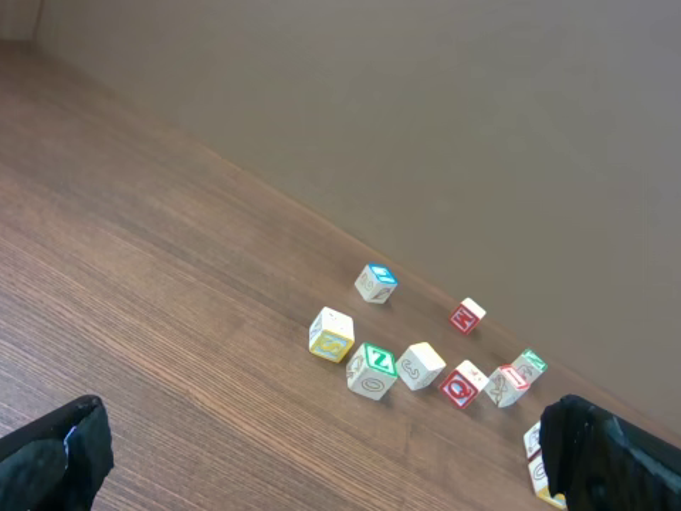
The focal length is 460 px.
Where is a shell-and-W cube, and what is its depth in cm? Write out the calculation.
Pixel: (371, 366)
Edge pixels: (349, 360), (393, 382)
Size in pixels = √((393 - 349)² + (382 - 360)²) = 49 px
Actual size ≈ 4.1 cm
Distance from the camera = focal length × actual size / size in pixels = 460 × 4.1 / 49 = 38.5 cm
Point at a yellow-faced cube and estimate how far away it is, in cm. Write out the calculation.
Pixel: (332, 325)
Edge pixels: (320, 357), (342, 314)
Size in pixels = √((342 - 320)² + (357 - 314)²) = 48 px
Actual size ≈ 4.1 cm
Distance from the camera = focal length × actual size / size in pixels = 460 × 4.1 / 48 = 39.3 cm
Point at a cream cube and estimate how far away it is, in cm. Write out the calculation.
Pixel: (422, 364)
Edge pixels: (403, 381), (433, 351)
Size in pixels = √((433 - 403)² + (381 - 351)²) = 42 px
Actual size ≈ 4.0 cm
Distance from the camera = focal length × actual size / size in pixels = 460 × 4.0 / 42 = 43.8 cm
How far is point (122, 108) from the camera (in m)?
0.594
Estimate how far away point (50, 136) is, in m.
0.457
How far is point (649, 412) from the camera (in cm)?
65.3
